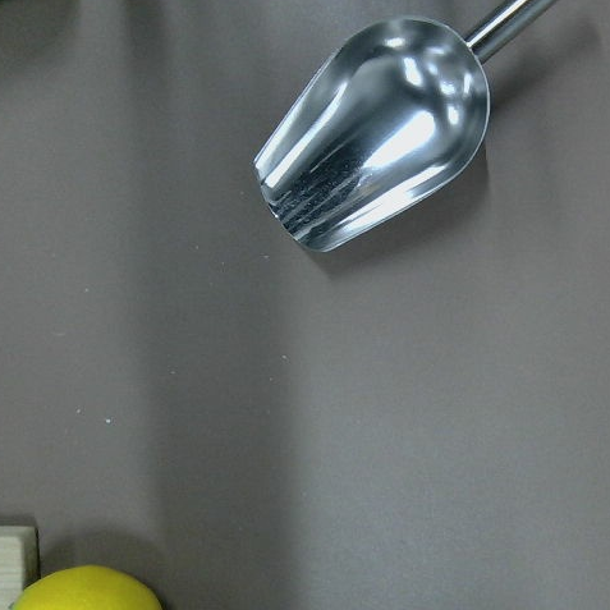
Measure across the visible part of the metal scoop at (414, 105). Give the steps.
Physical size ≈ 9.4 cm
Endpoints: (348, 39), (469, 160)
Apparent size = √((469 − 348)² + (160 − 39)²) = 171 px
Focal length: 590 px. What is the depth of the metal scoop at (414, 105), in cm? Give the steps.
Depth = focal length × physical size / apparent size = 590 × 9.4 / 171 = 32.4 cm
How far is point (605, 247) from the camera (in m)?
0.36
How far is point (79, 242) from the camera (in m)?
0.37
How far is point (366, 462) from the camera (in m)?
0.37
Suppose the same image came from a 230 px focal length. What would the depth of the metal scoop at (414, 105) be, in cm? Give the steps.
Depth = focal length × physical size / apparent size = 230 × 9.4 / 171 = 12.6 cm
